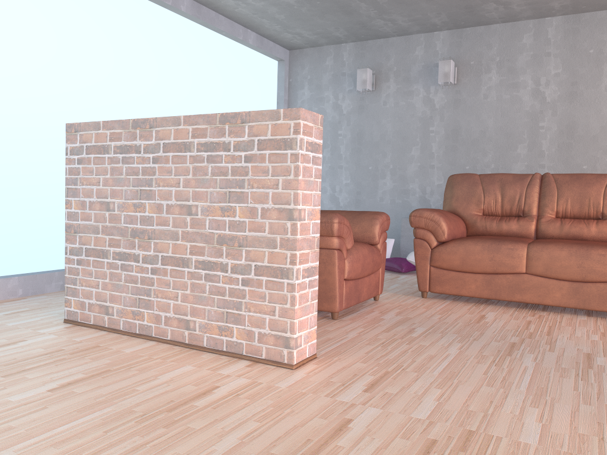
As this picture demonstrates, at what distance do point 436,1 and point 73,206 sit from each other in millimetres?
3562

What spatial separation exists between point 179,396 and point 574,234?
3192mm

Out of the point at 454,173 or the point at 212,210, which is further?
the point at 454,173

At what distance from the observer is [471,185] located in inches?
171

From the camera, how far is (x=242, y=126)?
2222mm

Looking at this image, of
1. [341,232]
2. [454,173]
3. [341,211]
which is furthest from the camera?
[454,173]

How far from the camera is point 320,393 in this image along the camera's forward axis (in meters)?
1.88

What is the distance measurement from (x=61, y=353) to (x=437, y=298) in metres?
2.56

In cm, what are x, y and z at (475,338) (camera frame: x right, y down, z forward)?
(89, 58, 272)

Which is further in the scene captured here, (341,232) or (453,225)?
(453,225)

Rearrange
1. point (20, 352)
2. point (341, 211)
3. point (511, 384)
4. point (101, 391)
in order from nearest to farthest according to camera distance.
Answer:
1. point (101, 391)
2. point (511, 384)
3. point (20, 352)
4. point (341, 211)

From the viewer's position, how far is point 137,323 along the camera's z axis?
101 inches

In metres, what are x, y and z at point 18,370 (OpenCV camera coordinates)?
(-1.10, 0.55, 2.03)

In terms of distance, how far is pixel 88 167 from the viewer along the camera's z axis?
2.69 meters

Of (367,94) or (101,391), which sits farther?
(367,94)

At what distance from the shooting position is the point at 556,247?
11.2 ft

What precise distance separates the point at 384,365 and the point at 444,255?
167 centimetres

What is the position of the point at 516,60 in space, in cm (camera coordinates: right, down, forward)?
(206, -162, 508)

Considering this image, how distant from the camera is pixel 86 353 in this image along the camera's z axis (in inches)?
89.7

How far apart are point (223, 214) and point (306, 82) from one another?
4.25 m

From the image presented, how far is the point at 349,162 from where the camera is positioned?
5.95 meters

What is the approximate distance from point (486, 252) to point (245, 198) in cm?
204

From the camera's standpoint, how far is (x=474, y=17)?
16.4 ft
